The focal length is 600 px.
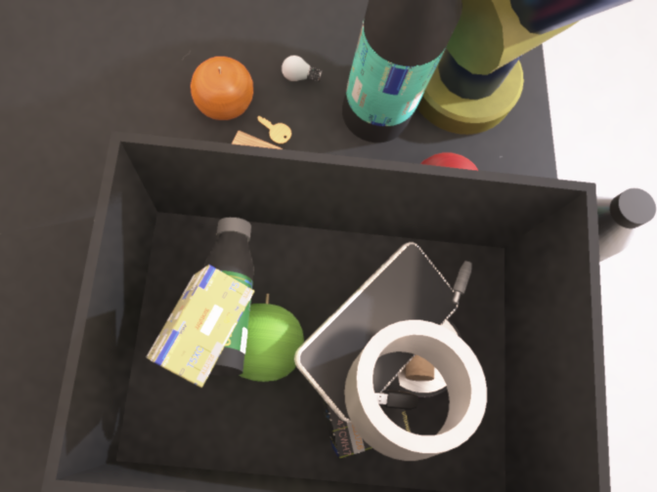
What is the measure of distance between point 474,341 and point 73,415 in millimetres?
382

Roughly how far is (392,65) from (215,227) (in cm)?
23.8

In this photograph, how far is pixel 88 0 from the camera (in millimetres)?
674

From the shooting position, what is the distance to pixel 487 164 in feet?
2.193

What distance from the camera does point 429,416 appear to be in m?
0.585

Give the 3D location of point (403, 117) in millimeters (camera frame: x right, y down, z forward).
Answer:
(76, -131, 617)

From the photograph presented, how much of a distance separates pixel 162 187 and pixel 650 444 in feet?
4.650

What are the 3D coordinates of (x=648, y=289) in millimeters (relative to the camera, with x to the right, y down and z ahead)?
(822, 112, 1589)

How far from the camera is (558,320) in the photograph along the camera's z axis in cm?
50.4

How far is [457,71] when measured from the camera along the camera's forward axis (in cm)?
61.7

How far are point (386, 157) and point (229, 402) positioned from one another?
1.004 feet

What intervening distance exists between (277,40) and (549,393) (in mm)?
467

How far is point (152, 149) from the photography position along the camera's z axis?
1.521 ft

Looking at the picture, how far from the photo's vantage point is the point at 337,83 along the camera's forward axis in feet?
2.222

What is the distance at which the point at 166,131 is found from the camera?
64.1 centimetres

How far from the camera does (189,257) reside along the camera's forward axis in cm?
60.3

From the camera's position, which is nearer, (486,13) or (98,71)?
(486,13)

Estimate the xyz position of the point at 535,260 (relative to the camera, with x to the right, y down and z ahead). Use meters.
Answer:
(0.189, 0.013, 0.562)

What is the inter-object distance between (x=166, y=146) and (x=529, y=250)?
34.6cm
